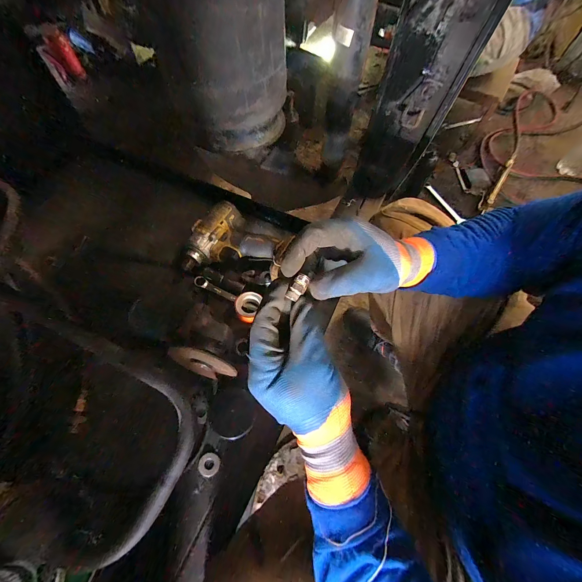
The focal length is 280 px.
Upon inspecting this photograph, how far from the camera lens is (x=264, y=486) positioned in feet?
2.071

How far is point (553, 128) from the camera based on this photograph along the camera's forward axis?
46.91 inches

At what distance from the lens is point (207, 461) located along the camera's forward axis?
0.365m

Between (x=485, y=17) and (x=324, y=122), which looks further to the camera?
(x=324, y=122)

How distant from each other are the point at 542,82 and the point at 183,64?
5.288 ft

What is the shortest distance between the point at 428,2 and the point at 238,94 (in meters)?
0.292

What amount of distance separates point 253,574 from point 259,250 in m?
0.395

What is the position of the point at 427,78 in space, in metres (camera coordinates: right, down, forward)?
(0.190, -0.295, 0.382)

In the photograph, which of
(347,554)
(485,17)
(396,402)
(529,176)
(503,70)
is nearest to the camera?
(347,554)

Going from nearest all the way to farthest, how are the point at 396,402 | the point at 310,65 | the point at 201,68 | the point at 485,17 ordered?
the point at 485,17 → the point at 201,68 → the point at 310,65 → the point at 396,402

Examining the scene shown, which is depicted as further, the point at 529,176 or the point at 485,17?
the point at 529,176

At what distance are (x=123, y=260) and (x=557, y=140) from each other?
1720 millimetres

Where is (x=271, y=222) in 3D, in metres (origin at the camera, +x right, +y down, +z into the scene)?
(-0.038, -0.136, 0.545)

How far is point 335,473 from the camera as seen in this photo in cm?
22.7

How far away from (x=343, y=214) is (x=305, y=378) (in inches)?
16.44

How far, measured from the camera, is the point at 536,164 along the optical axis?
3.551 feet

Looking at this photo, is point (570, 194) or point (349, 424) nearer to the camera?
point (349, 424)

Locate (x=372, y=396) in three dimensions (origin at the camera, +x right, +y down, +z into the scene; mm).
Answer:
(223, 287, 751)

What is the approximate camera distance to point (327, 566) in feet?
0.729

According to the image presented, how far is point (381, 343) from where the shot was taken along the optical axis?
73.4 centimetres

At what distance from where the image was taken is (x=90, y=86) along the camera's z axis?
0.427 metres

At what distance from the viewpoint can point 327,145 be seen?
2.052 ft

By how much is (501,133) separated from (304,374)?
1.458m
